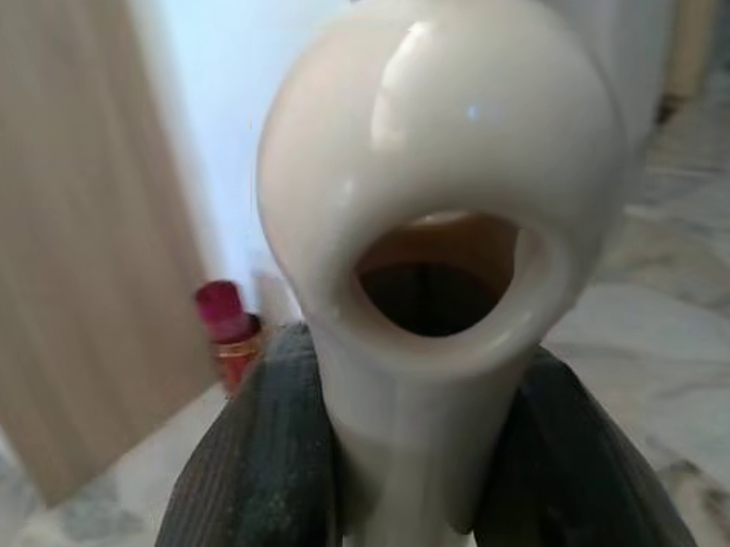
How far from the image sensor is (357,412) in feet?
0.21

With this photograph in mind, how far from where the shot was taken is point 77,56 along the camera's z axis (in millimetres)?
894

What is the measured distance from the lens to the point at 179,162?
107.1cm

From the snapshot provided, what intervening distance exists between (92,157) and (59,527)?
606mm

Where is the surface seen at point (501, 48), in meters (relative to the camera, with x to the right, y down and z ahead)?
(0.015, -0.024, 0.068)

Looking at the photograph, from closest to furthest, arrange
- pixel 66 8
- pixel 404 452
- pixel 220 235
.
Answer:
pixel 404 452 < pixel 66 8 < pixel 220 235

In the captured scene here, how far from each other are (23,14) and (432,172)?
0.95m

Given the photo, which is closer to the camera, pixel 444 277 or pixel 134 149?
pixel 444 277

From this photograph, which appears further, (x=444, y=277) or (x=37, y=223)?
(x=37, y=223)

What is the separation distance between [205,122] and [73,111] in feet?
0.62

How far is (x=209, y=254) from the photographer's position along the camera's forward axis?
3.790ft

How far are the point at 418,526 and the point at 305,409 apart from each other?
2.6 centimetres

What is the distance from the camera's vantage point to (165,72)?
988mm

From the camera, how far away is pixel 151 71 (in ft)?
3.25

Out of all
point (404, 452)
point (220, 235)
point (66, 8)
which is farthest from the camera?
point (220, 235)

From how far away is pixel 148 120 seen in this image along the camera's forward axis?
1006 mm

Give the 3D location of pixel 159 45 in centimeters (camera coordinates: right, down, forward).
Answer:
(-31.6, -35.0, 96.9)

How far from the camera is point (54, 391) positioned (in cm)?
99.2

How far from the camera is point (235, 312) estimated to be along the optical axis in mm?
1014

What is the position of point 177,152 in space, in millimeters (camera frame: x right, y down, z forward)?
(-317, -204, 1063)

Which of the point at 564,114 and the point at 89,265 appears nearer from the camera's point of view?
the point at 564,114

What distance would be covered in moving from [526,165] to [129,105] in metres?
1.01

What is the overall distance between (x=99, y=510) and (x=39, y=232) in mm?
475
